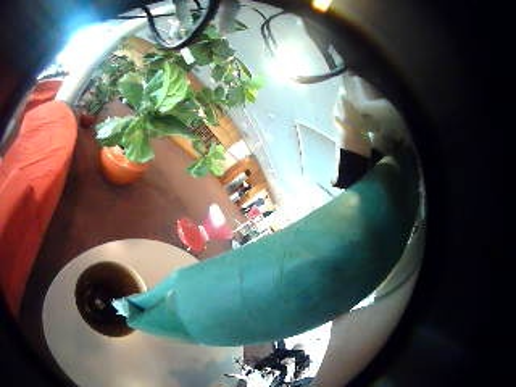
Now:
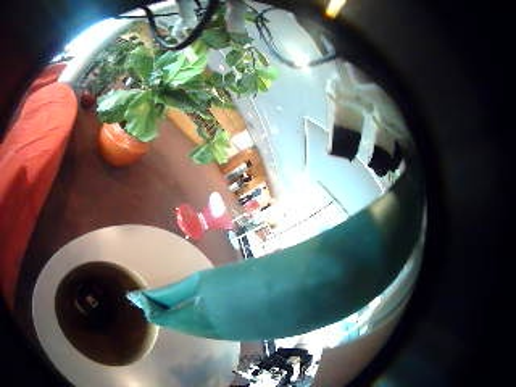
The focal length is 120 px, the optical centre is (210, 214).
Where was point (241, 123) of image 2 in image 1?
[236, 133]
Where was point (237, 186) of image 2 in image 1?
[238, 195]
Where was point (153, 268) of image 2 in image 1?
[154, 278]
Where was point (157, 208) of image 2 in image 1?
[159, 223]
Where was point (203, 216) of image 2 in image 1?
[204, 228]
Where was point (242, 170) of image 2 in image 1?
[242, 179]
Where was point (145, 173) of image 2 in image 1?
[146, 189]
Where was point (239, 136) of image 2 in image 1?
[236, 146]
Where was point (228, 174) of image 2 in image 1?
[227, 185]
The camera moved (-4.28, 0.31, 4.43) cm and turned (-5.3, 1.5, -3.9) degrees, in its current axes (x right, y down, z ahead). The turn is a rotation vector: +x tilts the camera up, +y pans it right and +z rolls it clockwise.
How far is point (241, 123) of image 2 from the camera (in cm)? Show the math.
Match in image 1: (236, 133)
Lens distortion: too large to triangulate
Depth by eye ≈ 498.9 cm
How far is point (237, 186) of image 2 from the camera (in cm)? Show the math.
Match in image 1: (238, 195)
Lens distortion: small
Without the rotation = (238, 195) rotated by (5.3, -1.5, 3.9) degrees = (237, 185)
Parallax in y = 185 − 186 = -1 px, too small to triangulate
Depth by eye ≈ 674.2 cm
